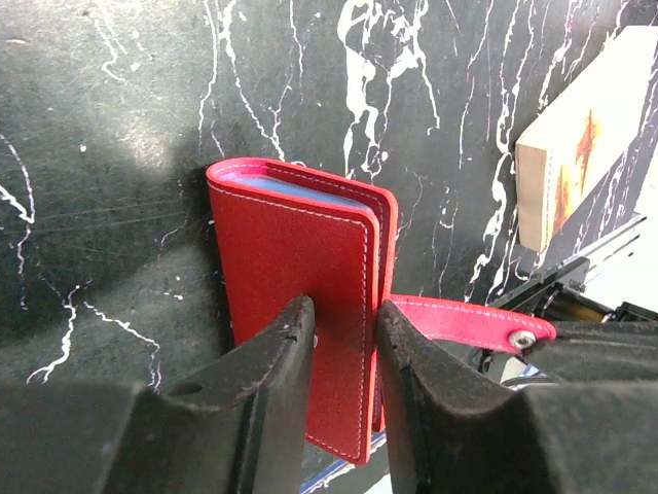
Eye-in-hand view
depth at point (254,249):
15.4 cm
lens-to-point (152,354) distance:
18.0 cm
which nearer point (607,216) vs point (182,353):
point (182,353)
